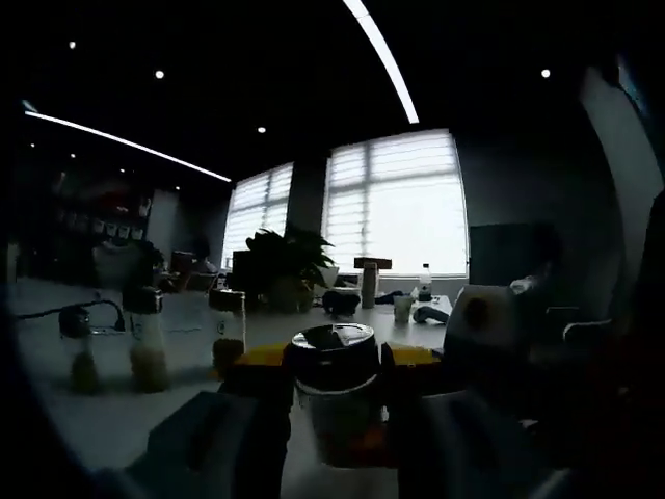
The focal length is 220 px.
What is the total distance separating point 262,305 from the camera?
3.018 ft

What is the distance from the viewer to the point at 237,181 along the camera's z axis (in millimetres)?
3838

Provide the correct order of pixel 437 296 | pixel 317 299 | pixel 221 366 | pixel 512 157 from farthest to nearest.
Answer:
pixel 512 157 → pixel 437 296 → pixel 317 299 → pixel 221 366

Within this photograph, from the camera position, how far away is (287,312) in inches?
32.04

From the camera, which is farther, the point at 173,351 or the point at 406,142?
the point at 406,142

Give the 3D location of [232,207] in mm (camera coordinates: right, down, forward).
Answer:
(-2146, -822, 3933)

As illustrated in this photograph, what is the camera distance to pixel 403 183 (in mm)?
2369

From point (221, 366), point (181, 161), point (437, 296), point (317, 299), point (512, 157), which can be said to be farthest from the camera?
point (181, 161)

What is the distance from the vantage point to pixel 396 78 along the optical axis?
1.40 meters

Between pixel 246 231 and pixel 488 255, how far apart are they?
3.54 m

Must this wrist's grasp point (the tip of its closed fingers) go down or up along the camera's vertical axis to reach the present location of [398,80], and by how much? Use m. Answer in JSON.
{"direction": "up", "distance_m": 1.505}

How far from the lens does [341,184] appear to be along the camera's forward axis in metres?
2.77

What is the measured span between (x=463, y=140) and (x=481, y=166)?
0.40 m

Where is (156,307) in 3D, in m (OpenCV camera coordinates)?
(-0.200, 0.064, 0.169)

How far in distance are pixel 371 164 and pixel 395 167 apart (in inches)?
12.75

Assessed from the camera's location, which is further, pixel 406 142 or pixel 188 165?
pixel 188 165

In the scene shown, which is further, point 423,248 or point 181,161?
point 181,161

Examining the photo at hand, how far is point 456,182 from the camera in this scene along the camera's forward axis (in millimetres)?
2069

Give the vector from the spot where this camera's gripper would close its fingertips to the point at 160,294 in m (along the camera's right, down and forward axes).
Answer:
(-0.200, 0.001, 0.056)

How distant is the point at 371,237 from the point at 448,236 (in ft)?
2.83

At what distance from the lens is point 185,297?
0.80 meters

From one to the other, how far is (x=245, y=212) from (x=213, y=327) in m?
3.83

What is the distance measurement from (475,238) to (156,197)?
18.421 feet

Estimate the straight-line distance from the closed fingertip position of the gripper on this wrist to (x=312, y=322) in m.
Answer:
0.57

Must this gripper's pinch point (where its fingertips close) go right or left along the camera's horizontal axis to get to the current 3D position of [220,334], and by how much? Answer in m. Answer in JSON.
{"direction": "left", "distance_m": 0.158}

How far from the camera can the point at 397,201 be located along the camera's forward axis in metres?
2.38

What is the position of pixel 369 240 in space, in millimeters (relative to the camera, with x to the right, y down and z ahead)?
(336, -91, 2475)
